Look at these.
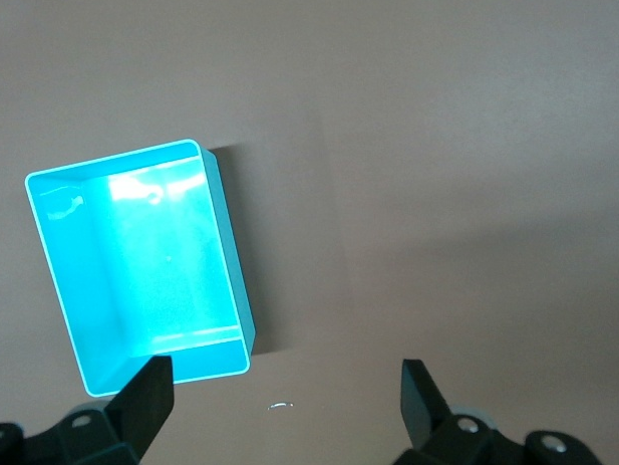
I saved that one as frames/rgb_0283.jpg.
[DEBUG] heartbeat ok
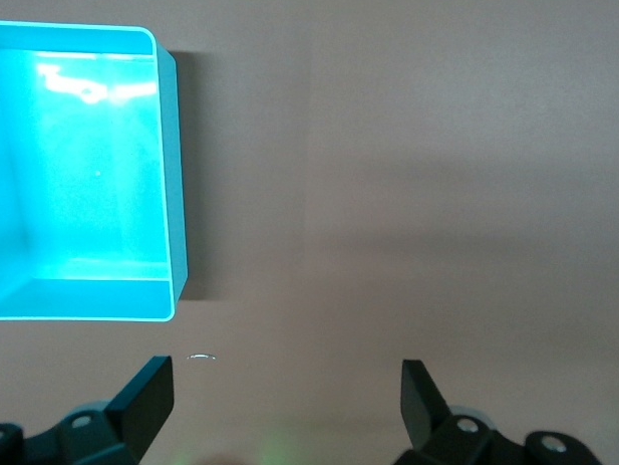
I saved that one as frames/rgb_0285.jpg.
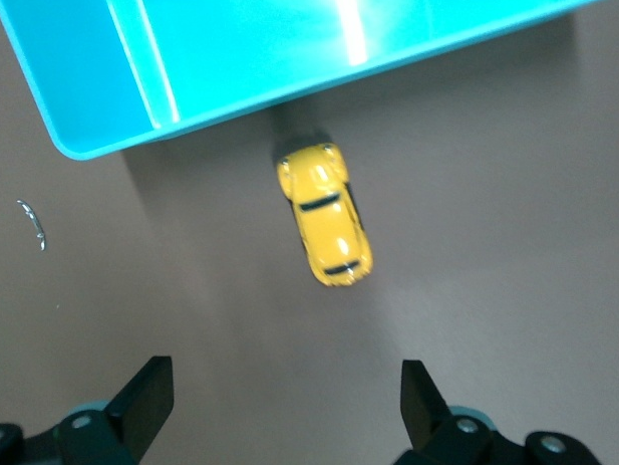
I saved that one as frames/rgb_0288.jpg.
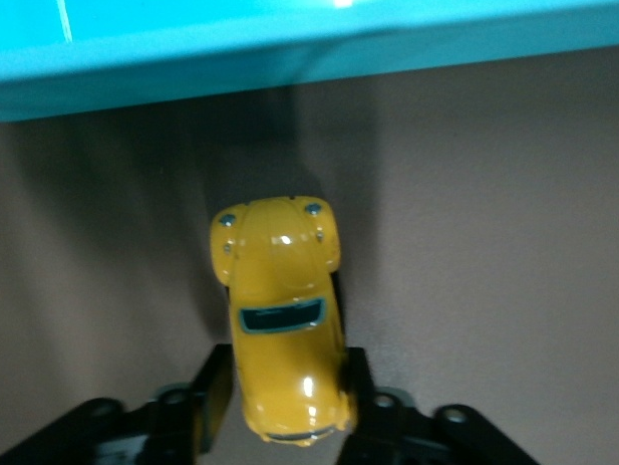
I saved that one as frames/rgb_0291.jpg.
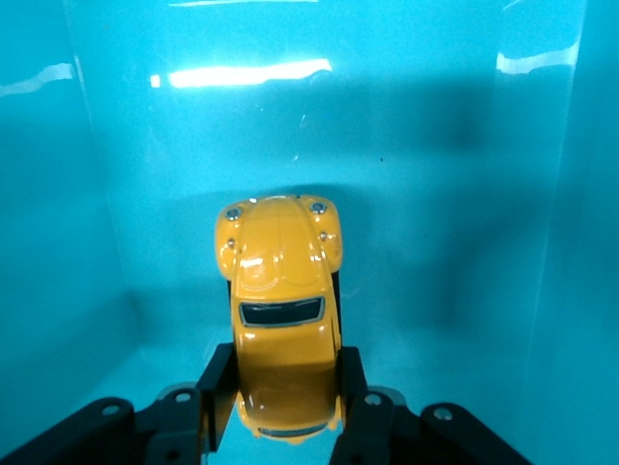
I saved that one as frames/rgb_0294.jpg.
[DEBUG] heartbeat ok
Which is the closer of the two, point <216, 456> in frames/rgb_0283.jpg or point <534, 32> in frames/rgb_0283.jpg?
Point <534, 32> in frames/rgb_0283.jpg is nearer the lens.
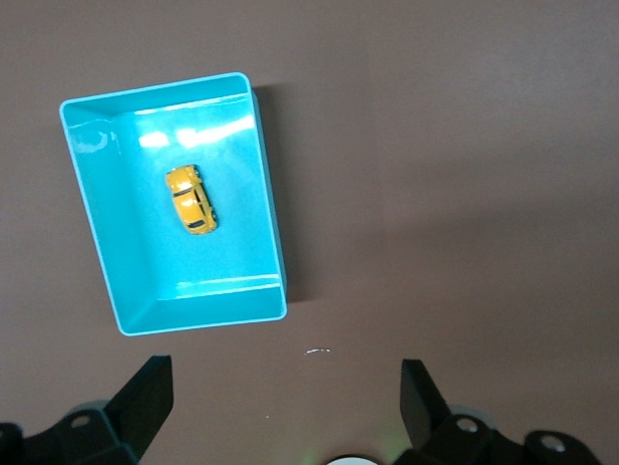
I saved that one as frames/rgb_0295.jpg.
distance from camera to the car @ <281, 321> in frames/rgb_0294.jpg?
Around 13.6 centimetres.
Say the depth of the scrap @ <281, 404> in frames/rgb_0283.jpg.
It's roughly 65.0 centimetres from the lens.
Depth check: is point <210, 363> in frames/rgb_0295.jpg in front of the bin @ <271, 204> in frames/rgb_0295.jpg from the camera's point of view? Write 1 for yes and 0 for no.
0
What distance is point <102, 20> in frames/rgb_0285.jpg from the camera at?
That's 47.0 centimetres.
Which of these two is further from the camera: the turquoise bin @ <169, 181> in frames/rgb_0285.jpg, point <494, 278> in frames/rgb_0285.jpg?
Point <494, 278> in frames/rgb_0285.jpg, by depth.
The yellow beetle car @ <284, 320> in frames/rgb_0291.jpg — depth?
About 13.6 centimetres from the camera.
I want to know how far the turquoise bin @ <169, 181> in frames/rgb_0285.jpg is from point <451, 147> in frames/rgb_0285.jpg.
My estimate is 37.2 centimetres.
